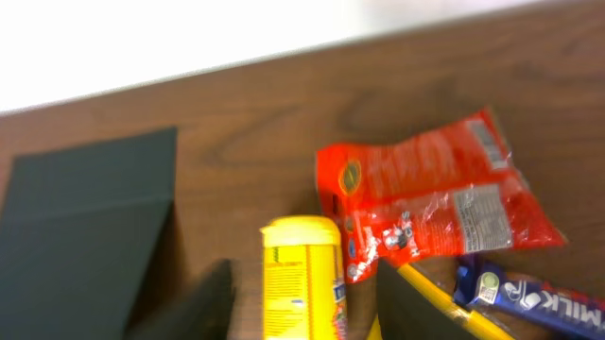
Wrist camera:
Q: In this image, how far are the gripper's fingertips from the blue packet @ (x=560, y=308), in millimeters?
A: 201
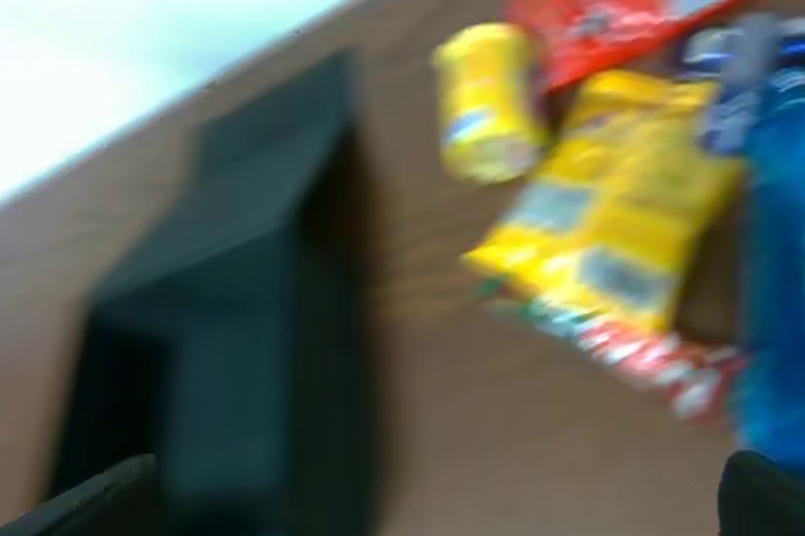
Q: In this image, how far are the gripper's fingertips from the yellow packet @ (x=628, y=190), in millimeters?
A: 222
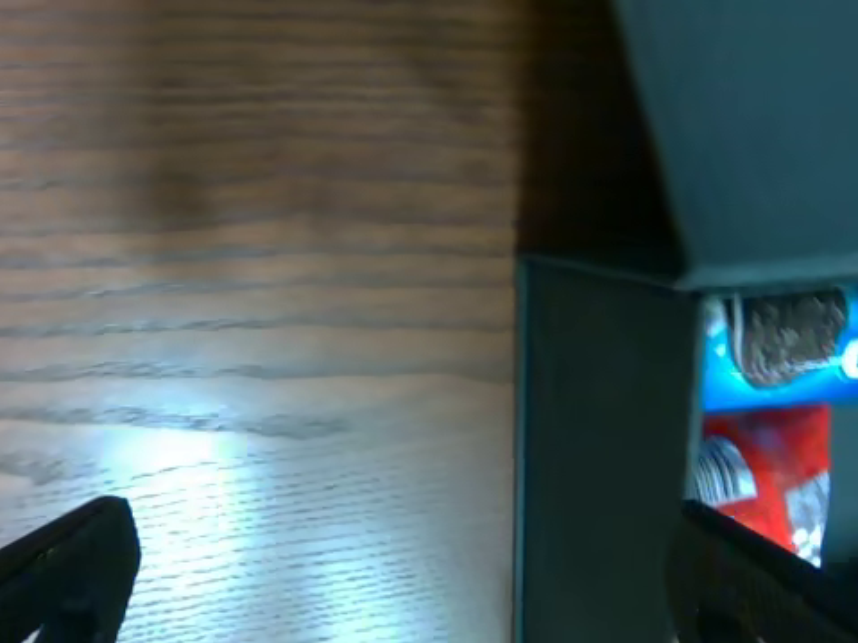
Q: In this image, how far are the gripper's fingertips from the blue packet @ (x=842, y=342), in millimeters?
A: 152
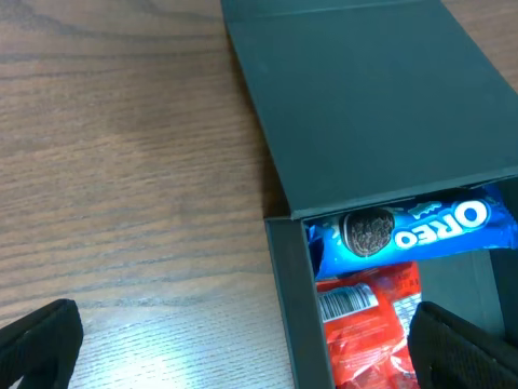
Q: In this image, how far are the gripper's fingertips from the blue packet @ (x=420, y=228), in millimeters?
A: 209
